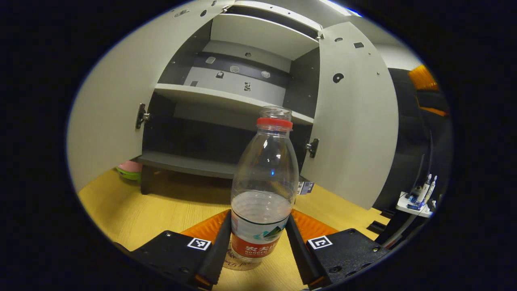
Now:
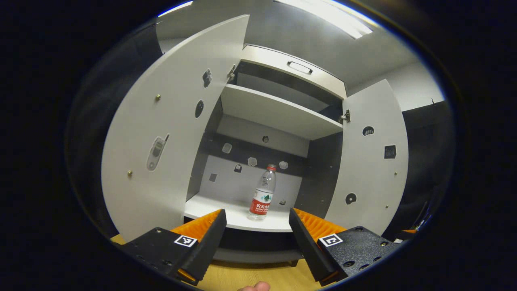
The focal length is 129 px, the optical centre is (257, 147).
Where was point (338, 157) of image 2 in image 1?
[317, 60]
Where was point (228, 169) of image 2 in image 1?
[209, 77]
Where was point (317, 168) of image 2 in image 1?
[299, 76]
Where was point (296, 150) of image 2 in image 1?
[278, 65]
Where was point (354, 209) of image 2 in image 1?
[344, 85]
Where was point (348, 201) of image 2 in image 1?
[336, 80]
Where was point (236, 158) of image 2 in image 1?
[218, 68]
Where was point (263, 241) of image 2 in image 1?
hidden
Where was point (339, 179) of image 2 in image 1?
[321, 72]
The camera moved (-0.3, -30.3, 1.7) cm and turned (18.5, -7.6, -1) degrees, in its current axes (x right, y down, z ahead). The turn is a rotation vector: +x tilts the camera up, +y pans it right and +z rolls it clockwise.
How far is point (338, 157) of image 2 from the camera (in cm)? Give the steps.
Match in image 1: (317, 60)
Lens distortion: too large to triangulate
Estimated depth: about 41.8 cm
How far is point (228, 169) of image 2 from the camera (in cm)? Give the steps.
Match in image 1: (209, 77)
Lens distortion: too large to triangulate
Estimated depth: about 57.2 cm
